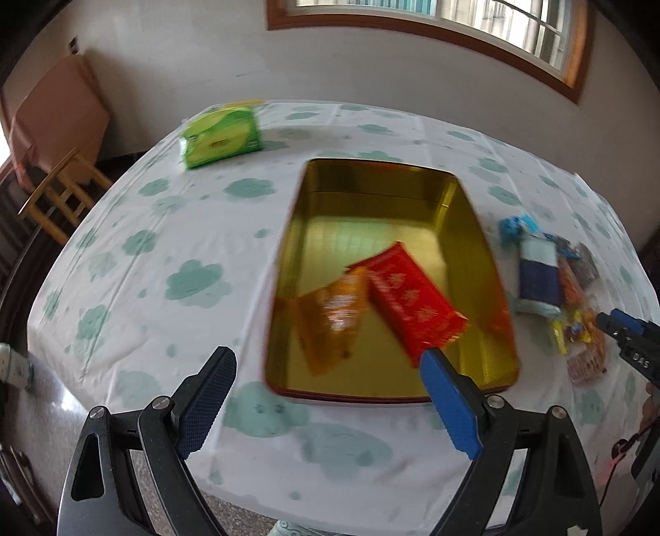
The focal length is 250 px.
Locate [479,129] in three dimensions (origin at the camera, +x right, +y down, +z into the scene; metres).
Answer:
(0.734, -0.733, 0.915)

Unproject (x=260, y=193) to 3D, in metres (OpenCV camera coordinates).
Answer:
(-0.085, -0.109, 0.301)

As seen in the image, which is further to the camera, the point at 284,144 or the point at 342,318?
the point at 284,144

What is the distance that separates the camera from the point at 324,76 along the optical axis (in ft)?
2.998

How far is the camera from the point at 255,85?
99.5 centimetres

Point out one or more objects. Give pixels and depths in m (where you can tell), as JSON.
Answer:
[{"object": "green tissue pack", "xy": [221, 138], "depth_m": 0.324}, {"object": "brown board", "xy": [54, 111]}, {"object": "orange packet", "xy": [334, 318], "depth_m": 0.172}, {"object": "gold tin", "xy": [371, 198], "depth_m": 0.293}, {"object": "red snack packet", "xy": [413, 300], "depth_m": 0.202}, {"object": "wooden chair", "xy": [58, 189]}]

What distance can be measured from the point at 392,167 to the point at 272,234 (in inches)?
5.96

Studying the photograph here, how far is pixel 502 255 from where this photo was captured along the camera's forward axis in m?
0.251

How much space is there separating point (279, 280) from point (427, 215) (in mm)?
202

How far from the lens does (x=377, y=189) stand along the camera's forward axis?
28.7cm

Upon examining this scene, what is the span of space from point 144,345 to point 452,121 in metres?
1.350

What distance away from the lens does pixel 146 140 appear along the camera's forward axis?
133.5cm

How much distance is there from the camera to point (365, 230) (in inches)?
10.49

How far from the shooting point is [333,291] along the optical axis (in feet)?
0.612

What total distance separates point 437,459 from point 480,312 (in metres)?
0.132

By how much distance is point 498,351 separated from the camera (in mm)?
164

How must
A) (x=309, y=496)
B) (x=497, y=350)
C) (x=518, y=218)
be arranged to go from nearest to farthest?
(x=309, y=496) → (x=497, y=350) → (x=518, y=218)

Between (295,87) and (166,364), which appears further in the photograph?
(295,87)
